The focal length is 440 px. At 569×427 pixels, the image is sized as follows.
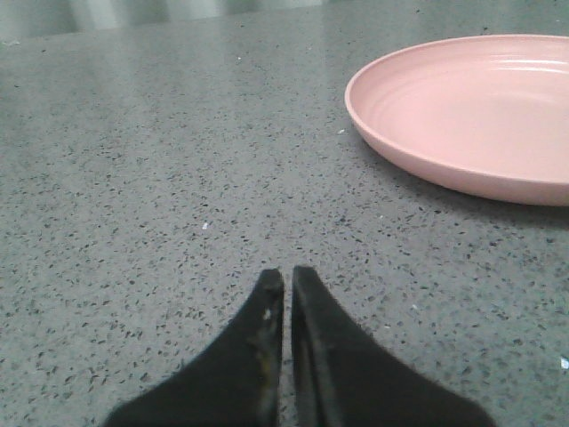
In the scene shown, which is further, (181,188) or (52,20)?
(52,20)

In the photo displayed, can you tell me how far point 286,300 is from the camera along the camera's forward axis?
102mm

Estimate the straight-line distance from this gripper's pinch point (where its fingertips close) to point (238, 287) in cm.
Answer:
7.0

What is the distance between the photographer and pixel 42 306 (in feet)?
0.604

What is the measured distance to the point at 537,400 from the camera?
13.4cm

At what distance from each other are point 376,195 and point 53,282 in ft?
0.520

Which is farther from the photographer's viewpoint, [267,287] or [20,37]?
[20,37]

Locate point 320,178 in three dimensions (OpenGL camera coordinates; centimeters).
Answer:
(2.0, 1.0, -24.8)

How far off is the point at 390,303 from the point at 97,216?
159 millimetres

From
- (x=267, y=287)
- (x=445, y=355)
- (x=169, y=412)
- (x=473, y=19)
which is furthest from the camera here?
(x=473, y=19)

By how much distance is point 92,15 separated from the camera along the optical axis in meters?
0.631

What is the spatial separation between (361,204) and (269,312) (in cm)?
14.4

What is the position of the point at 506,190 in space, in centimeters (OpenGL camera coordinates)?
(9.4, 0.2, -18.7)

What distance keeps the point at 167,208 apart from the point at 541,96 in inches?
10.17

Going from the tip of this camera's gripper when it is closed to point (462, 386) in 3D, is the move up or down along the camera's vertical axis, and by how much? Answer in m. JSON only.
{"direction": "down", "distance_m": 0.027}

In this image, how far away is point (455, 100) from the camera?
12.21 inches

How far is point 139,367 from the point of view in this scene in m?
0.155

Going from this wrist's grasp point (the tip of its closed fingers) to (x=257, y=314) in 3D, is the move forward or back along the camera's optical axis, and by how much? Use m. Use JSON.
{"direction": "back", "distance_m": 0.030}

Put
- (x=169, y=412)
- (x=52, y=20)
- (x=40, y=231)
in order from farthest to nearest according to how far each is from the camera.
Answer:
1. (x=52, y=20)
2. (x=40, y=231)
3. (x=169, y=412)

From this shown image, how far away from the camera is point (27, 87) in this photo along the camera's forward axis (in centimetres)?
43.2

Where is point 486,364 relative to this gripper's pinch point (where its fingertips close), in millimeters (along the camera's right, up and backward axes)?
(67, -22, -29)

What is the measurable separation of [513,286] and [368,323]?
0.059 meters

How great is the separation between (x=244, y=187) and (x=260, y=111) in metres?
0.105

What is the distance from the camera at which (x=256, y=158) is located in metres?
0.273

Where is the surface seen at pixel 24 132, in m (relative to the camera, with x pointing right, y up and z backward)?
(-0.199, 0.048, -0.338)

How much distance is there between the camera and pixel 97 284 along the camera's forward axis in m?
0.192
